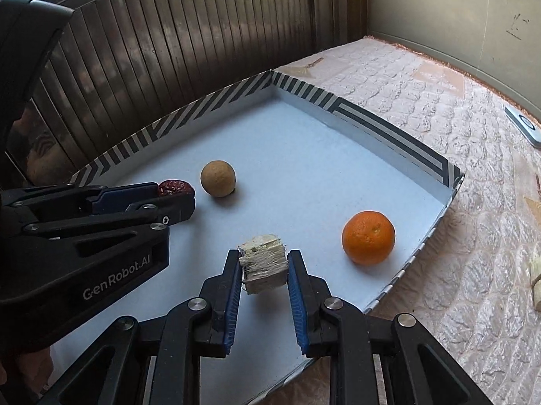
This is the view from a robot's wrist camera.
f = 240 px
- Can I get the width of the small brown fruit at (218,178)? Report lengths in centimeters. Reply in plain English.
- About 2.6 cm across.
- From the camera, how far is the small brown fruit at (218,178)? Report lengths in centimeters. Reply in plain English.
- Depth: 16.7 cm.
